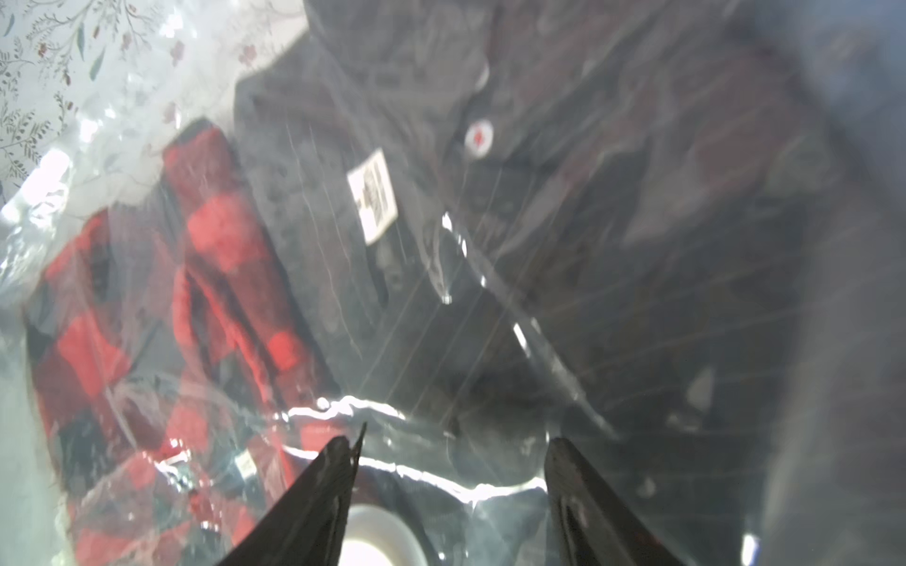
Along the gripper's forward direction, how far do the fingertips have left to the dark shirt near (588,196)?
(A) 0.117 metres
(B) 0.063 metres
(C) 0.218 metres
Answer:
(B) 0.063 metres
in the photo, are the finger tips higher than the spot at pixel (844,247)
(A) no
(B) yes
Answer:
(A) no
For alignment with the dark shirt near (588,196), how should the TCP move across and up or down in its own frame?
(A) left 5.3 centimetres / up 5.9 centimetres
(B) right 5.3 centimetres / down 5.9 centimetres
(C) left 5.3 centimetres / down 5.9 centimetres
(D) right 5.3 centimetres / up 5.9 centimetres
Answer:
(D) right 5.3 centimetres / up 5.9 centimetres
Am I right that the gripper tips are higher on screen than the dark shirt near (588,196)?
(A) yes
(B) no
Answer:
(B) no
